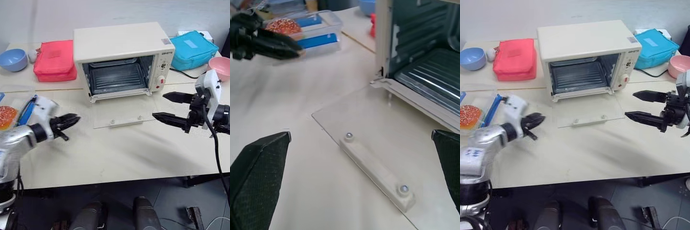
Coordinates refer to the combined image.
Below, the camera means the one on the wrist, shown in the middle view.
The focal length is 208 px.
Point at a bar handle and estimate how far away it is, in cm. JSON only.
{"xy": [374, 173], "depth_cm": 24.9}
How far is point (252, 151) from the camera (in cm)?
7.2
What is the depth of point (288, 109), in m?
0.363
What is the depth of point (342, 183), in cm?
25.9
